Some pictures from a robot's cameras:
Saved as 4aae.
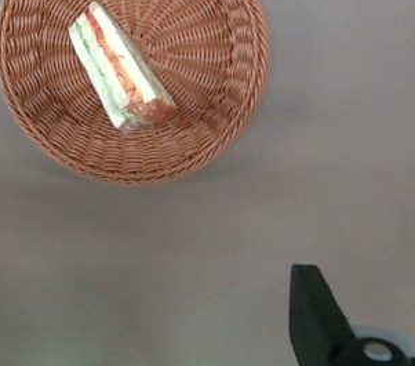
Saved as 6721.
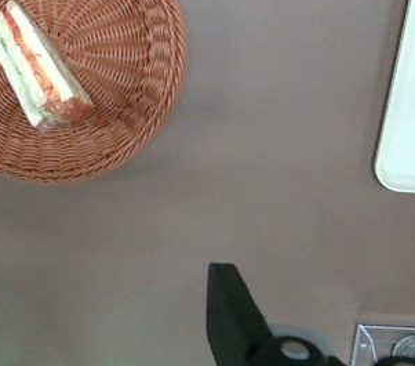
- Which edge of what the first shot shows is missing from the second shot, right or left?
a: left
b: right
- a: left
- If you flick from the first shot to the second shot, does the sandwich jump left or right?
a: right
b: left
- b: left
